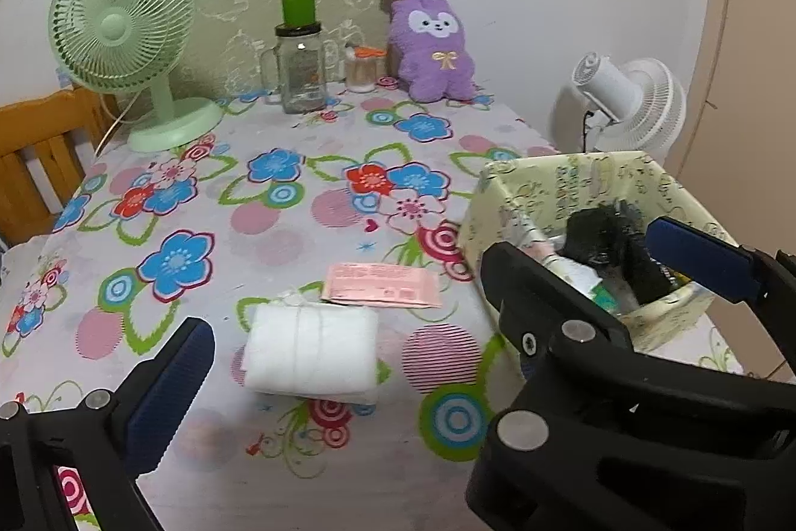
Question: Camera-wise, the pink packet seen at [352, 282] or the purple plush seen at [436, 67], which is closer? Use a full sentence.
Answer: Out of the pink packet seen at [352, 282] and the purple plush seen at [436, 67], closest to the camera is the pink packet.

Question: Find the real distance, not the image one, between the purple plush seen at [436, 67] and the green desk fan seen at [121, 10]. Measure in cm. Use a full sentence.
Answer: In the real scene, the purple plush seen at [436, 67] and the green desk fan seen at [121, 10] are separated by 48.0 centimeters, point to point.

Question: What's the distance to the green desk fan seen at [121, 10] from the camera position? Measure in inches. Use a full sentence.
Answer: In this image, the depth of the green desk fan seen at [121, 10] is roughly 12.9 inches.

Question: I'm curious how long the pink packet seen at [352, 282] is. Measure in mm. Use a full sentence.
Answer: End to end, the pink packet seen at [352, 282] spans about 93 millimeters.

